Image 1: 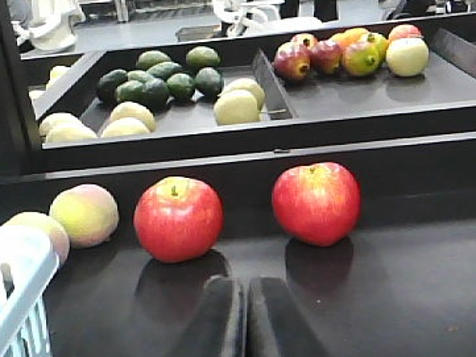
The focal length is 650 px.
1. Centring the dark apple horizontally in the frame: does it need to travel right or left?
Left.
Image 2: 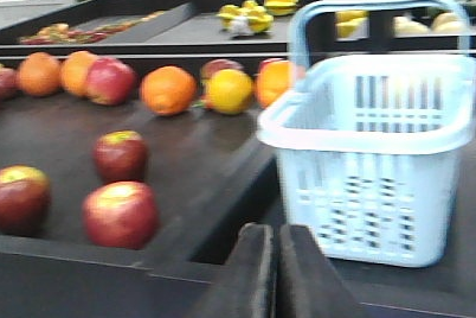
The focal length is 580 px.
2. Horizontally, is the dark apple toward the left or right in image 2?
Left.
